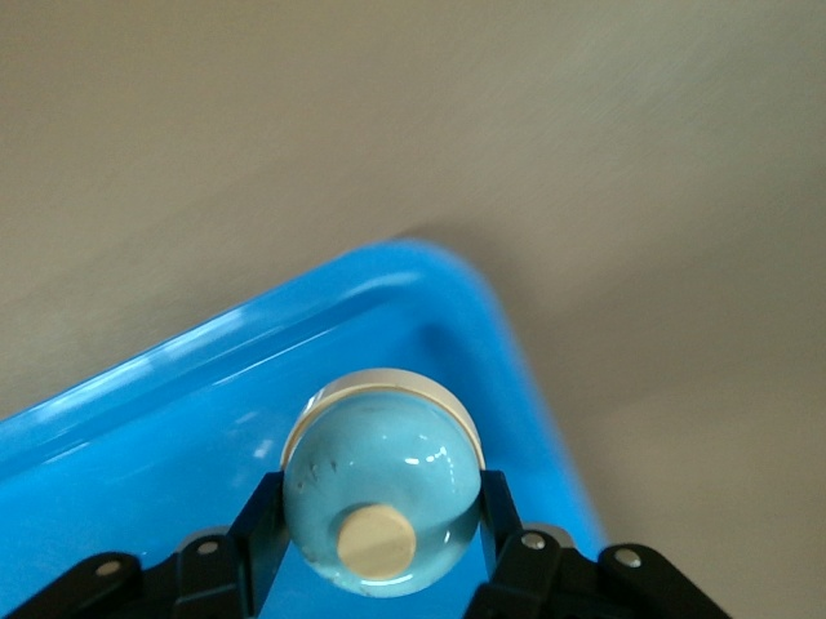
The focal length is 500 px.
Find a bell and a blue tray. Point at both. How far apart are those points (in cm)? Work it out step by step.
Bell: pixel (378, 497), depth ≈ 12.5 cm
Blue tray: pixel (155, 424), depth ≈ 21.3 cm
Offset across the image ≈ 10.2 cm
Depth offset = 21.3 − 12.5 = 8.8 cm
Total distance = √(offset across the image² + depth offset²) = √(10.2² + 8.8²) = 13.5 cm
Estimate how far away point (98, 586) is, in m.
0.098
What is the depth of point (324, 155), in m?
0.193
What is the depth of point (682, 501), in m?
0.215
